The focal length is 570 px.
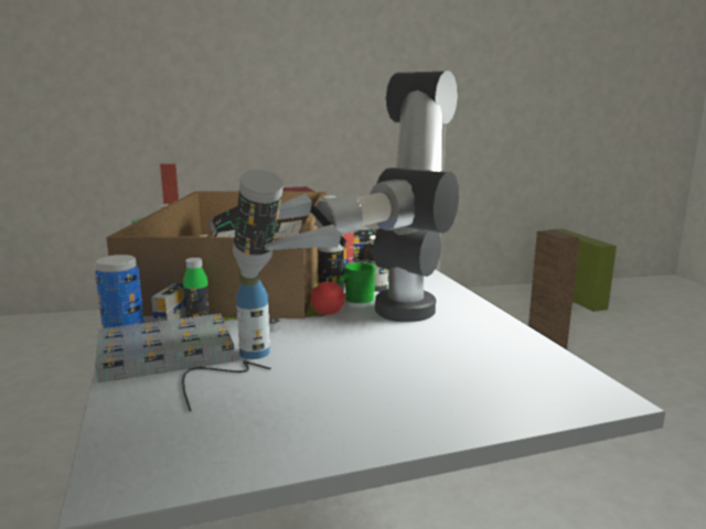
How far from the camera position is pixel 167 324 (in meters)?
1.06

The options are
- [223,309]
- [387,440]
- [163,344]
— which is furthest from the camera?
[223,309]

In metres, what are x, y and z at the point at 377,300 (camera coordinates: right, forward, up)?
(0.052, 1.197, -0.075)

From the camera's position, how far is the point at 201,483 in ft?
2.22

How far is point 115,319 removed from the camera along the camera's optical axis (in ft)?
3.46

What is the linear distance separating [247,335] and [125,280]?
0.26 meters

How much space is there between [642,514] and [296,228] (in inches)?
59.90

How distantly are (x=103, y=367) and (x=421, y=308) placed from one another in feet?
1.97

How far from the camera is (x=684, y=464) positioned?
2185 mm

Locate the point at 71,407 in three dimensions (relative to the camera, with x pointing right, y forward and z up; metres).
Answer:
(-1.266, 2.552, -0.642)

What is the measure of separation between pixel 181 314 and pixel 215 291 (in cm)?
8.2

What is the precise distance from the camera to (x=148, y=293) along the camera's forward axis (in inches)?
46.46

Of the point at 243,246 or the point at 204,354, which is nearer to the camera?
the point at 243,246

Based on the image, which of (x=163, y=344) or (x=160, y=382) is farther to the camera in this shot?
(x=163, y=344)

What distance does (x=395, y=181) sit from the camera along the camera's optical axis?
2.983 feet

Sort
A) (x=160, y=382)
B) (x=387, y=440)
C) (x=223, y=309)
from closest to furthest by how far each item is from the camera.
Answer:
(x=387, y=440), (x=160, y=382), (x=223, y=309)

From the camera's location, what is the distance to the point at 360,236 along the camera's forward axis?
1602 millimetres

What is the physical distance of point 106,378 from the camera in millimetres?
916

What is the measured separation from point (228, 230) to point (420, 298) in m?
0.57

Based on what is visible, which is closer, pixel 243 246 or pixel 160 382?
pixel 243 246

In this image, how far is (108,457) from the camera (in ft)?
2.37

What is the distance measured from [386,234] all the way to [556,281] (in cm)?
173.3

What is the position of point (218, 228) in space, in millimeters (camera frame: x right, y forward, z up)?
(-348, 1485, 93)
